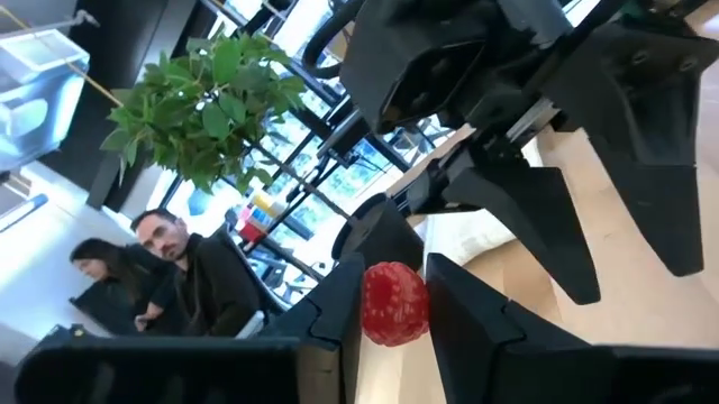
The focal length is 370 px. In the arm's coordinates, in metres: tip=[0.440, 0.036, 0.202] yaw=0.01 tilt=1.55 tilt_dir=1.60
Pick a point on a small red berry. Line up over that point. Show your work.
Small red berry: at (393, 305)
Where the gripper would land: (396, 268)
Offset right in the image ≈ -0.003 m
Offset up in the image ≈ -0.014 m
Image right, in the arm's axes = (cos(yaw), sin(yaw)) = (cos(0.01), sin(0.01)) = (1.000, 0.010)
Image up, in the arm's axes = (-sin(yaw), cos(yaw)) = (-0.010, 1.000)
Move = offset right × image right + offset up × image up = -0.003 × (1.000, 0.010) + (-0.014) × (-0.010, 1.000) = (-0.003, -0.014) m
New position = tip + move = (0.440, 0.036) + (-0.003, -0.014) = (0.437, 0.022) m
Length of the move = √((-0.003)² + (-0.014)²) = 0.014 m
Lined up already (within 0.02 m)? 0.014 < 0.02, so yes
